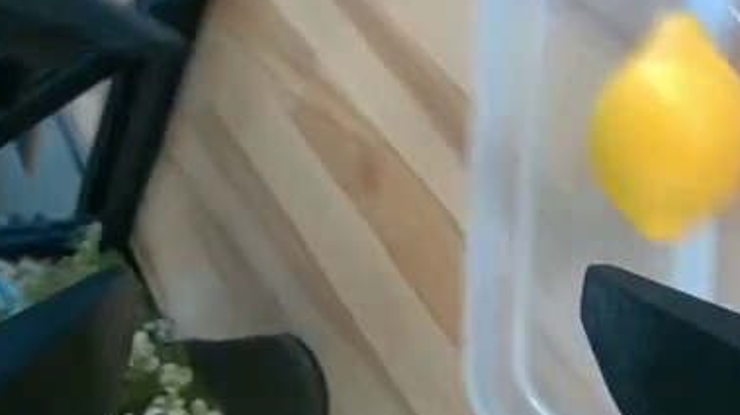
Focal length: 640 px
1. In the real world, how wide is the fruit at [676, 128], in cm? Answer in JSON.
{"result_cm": 4.9}
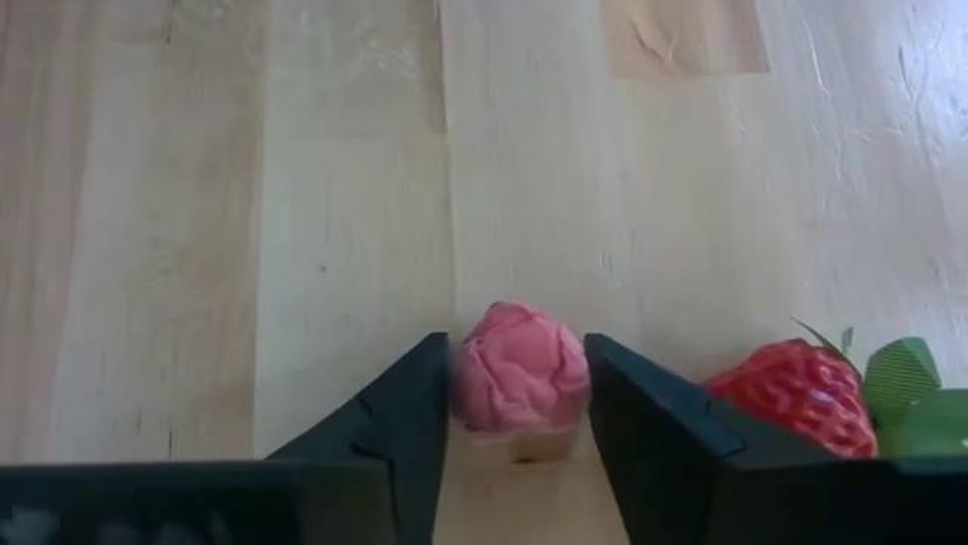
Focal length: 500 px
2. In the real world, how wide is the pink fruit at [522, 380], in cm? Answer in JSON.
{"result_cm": 2.6}
